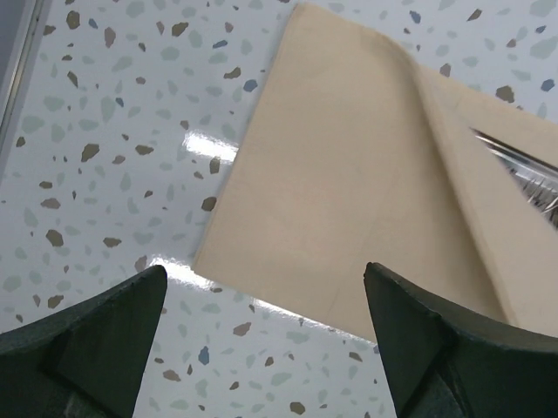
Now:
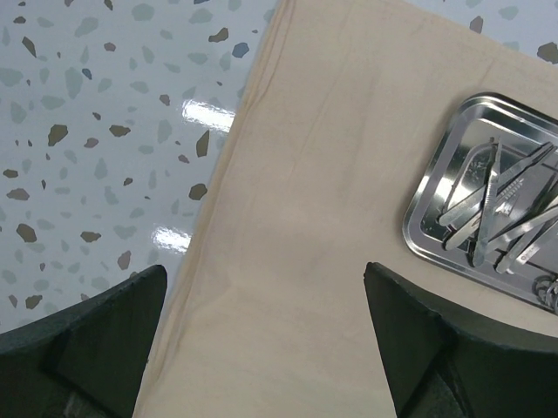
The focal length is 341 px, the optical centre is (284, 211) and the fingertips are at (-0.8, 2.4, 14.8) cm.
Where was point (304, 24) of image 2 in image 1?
[304, 65]
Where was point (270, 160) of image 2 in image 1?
[274, 177]
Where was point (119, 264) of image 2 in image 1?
[135, 267]
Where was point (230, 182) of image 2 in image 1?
[238, 195]
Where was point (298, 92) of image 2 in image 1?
[298, 120]
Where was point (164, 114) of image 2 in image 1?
[183, 137]
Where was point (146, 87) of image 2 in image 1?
[169, 114]
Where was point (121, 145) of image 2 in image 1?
[144, 162]
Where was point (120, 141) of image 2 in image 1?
[144, 159]
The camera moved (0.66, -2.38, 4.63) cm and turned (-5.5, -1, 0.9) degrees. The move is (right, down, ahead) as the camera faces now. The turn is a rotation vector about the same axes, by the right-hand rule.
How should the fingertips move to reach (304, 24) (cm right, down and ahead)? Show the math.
In image 1: (304, 65)
Lens distortion: small
With the camera's turn undone = (304, 65) rotated by (5.5, 1, -0.9) degrees = (308, 24)
Disparity in x = 308 - 304 = 4 px, too small to triangulate
Estimated depth ≈ 30.0 cm
Right of the camera ≈ 1.8 cm
Down from the camera ≈ -16.6 cm
Offset = (right, down, depth) - fingertips = (1.8, -16.6, 30.0) - (-0.8, 2.4, 14.8) = (2.6, -19.0, 15.2) cm
Between the fingers? no
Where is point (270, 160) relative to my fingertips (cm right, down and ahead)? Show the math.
In image 1: (274, 177)
Lens distortion: small
With the camera's turn undone = (274, 177) rotated by (5.5, 1, -0.9) degrees = (279, 144)
Disparity in y = 144 - 160 = -16 px
Pixels from centre = 144 - 211 = -67 px
Depth = (focal length * move down - pixels from centre * move ahead) / disparity = (341 * (-2.38) - (-67) * 4.63) / (-16) = (-811.58 - (-310.21)) / (-16) = -501.37 / (-16) = 31.3 cm
Right of the camera = (x - centre x) * depth / focal length = (270 - 284) * 31.3 / 341 = -1.3 cm
Down from the camera = (y - centre y) * depth / focal length = (160 - 211) * 31.3 / 341 = -4.7 cm
Offset = (right, down, depth) - fingertips = (-1.3, -4.7, 31.3) - (-0.8, 2.4, 14.8) = (-0.5, -7.1, 16.5) cm
Between the fingers? no
